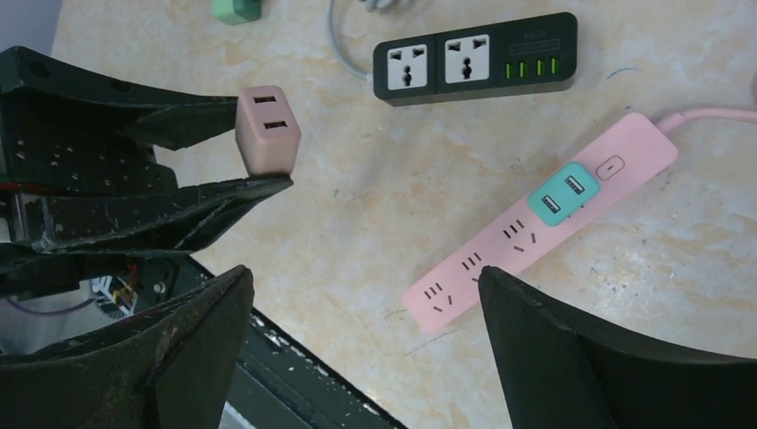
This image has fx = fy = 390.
Between the black power strip at <505, 58> and the plug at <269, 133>, which object is the farther one from the gripper's fingertips?
1. the black power strip
2. the plug
Answer:
1
Toward which side of the image, left or right, must the pink power strip at <632, 152> move to be horizontally centred?
1. left
2. right
Answer:
1
In this photo, would you say the pink power strip at <632, 152> is down or up from the black power strip at <505, 58>?
1. up
2. down
Answer:
2
Hey, if I nudge the gripper 8 centimetres forward, are the fingertips going to end up past the pink power strip at <632, 152>?
1. No
2. Yes
Answer:
1
